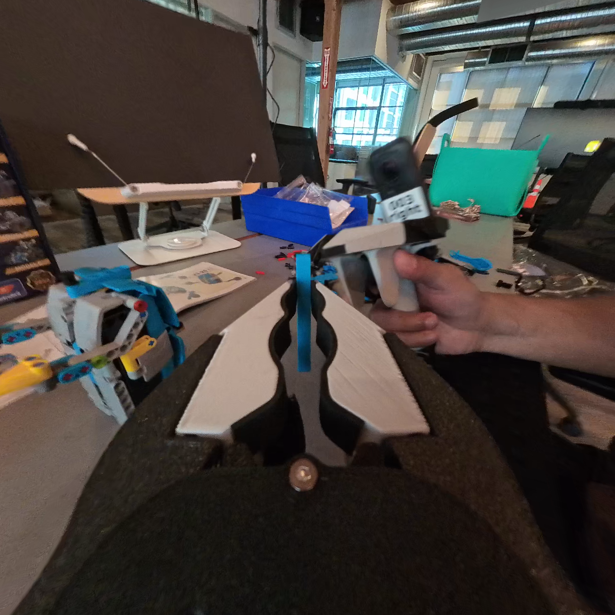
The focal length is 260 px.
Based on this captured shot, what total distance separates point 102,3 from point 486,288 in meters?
0.767

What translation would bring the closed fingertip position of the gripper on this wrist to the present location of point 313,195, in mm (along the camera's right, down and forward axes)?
(16, -279, 525)

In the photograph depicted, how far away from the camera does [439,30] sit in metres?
4.556

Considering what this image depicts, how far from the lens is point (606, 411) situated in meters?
1.089

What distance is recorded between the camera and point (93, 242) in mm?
1615

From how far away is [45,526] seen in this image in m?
0.154

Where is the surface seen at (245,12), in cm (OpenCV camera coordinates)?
(-89.2, -427.6, 373.4)

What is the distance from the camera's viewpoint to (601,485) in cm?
22.6

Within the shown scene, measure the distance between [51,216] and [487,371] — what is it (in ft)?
13.612

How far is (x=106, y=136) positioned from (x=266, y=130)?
1.029 ft

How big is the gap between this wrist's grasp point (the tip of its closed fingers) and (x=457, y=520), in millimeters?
122

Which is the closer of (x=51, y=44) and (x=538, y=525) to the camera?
(x=538, y=525)

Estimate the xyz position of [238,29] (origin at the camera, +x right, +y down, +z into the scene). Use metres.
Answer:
(-1.020, -4.088, 3.796)

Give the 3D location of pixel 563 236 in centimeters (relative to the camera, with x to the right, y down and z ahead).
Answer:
(107.9, -29.7, 108.6)

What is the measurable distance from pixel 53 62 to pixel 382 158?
46.7 centimetres

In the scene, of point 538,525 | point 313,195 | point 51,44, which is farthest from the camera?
point 313,195

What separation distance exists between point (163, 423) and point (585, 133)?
274.85 inches

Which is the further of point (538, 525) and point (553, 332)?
point (553, 332)

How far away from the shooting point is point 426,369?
0.264ft

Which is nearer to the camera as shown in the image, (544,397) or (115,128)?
(544,397)

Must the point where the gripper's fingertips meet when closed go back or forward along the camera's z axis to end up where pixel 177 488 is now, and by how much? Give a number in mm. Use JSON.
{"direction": "back", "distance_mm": 103}

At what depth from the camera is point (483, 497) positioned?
0.052m

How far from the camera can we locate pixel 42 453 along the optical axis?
0.619ft

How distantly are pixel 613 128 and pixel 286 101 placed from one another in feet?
17.979

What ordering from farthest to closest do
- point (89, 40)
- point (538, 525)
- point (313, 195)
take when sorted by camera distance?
point (313, 195) > point (89, 40) > point (538, 525)

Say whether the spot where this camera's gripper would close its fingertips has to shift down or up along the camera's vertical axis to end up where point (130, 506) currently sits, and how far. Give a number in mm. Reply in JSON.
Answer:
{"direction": "down", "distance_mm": 53}

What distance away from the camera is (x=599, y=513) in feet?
0.654
